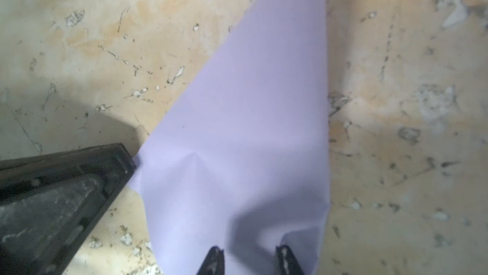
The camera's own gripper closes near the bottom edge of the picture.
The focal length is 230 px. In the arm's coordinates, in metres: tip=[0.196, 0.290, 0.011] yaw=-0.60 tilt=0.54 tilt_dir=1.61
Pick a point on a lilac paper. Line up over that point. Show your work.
Lilac paper: at (231, 180)
Where the gripper would land: (247, 253)
Offset right in the picture ≈ -0.008 m
Offset up in the picture ≈ 0.029 m
Picture right, in the arm's axes = (cos(yaw), sin(yaw)) = (cos(-0.60), sin(-0.60)) = (0.825, -0.565)
Picture up, in the arm's axes = (-sin(yaw), cos(yaw)) = (0.565, 0.825)
Move = offset right · picture right + offset up · picture up = -0.008 · (0.825, -0.565) + 0.029 · (0.565, 0.825) = (0.010, 0.028) m
Target = tip + move = (0.196, 0.290) + (0.010, 0.028) = (0.206, 0.318) m
Length of the move = √(0.010² + 0.028²) = 0.030 m
Already lined up (within 0.02 m)? 0.030 ≥ 0.02, so no
